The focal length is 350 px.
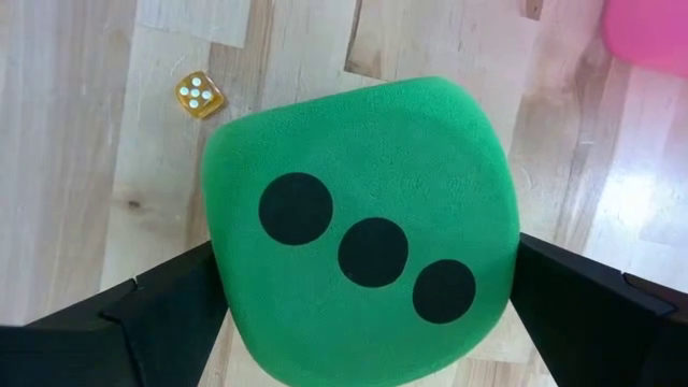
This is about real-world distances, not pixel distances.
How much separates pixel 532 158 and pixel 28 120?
225 millimetres

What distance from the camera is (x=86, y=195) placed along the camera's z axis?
0.149m

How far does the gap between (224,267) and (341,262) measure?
0.093ft

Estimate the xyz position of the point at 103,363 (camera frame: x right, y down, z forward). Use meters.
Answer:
(-0.037, 0.027, 0.055)

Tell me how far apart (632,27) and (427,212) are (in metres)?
0.166

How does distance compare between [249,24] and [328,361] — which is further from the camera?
[249,24]

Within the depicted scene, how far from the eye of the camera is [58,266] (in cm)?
15.1

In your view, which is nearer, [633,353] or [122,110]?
[633,353]

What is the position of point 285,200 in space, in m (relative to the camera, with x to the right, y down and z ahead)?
(-0.013, 0.002, 0.082)

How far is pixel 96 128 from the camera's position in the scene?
14.5cm

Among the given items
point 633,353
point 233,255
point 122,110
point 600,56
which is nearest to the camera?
point 633,353

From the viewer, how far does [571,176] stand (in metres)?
0.179

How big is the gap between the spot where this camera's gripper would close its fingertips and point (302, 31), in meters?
0.101

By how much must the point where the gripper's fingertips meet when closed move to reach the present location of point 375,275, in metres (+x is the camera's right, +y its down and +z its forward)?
(-0.002, 0.002, -0.021)

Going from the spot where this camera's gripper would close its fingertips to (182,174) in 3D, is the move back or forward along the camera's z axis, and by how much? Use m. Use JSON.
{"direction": "forward", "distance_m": 0.044}

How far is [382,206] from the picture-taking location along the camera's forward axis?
8.5 centimetres

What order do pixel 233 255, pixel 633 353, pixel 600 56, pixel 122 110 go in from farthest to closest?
1. pixel 600 56
2. pixel 122 110
3. pixel 233 255
4. pixel 633 353

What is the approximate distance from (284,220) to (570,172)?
0.532ft

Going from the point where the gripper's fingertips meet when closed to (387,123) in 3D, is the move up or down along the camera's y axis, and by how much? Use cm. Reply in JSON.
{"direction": "up", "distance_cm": 3.4}

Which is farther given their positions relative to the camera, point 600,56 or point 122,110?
point 600,56

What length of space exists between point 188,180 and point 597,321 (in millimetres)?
148

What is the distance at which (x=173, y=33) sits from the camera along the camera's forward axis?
0.144m

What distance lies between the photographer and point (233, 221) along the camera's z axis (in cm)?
8.2

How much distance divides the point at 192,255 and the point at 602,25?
0.207 meters

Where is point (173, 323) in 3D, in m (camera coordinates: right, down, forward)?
(-0.035, 0.027, 0.073)

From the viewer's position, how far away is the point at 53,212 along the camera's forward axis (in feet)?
0.485

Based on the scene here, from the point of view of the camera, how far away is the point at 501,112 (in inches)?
6.64
